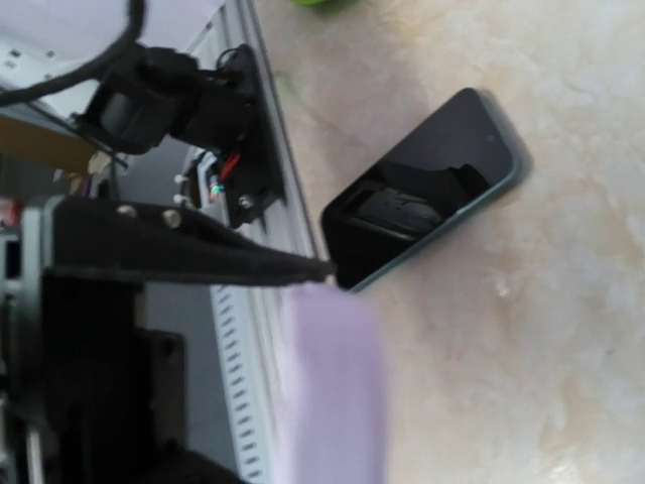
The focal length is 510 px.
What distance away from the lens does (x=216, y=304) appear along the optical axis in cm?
45.8

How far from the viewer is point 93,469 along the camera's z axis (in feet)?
0.508

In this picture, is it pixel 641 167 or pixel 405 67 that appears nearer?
pixel 641 167

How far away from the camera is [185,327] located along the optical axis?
48.9 centimetres

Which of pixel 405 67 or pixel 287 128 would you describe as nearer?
pixel 405 67

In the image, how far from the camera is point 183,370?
190 millimetres

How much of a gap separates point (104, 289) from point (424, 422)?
0.197 metres

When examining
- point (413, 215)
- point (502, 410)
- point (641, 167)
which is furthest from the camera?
point (413, 215)

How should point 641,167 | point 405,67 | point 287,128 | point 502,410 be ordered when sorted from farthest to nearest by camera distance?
point 287,128
point 405,67
point 502,410
point 641,167

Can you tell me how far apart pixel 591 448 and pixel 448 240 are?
0.137 metres

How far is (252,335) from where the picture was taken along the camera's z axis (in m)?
0.409

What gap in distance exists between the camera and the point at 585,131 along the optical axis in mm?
244

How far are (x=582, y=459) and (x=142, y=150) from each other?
0.377 metres

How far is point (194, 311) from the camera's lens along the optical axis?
1.586 feet

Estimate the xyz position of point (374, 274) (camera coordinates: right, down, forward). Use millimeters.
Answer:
(36, 20, 324)

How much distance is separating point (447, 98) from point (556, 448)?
0.213 m

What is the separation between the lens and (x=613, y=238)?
224 millimetres

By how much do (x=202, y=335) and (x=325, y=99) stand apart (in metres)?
0.238

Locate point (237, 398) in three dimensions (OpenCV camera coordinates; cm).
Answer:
(-6.5, 12.7, 40.7)

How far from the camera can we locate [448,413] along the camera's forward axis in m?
0.270

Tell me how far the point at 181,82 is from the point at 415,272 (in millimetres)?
238

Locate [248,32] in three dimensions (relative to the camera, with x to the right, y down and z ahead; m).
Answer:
(-0.075, -0.226, 0.529)

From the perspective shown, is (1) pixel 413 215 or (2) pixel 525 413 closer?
(2) pixel 525 413
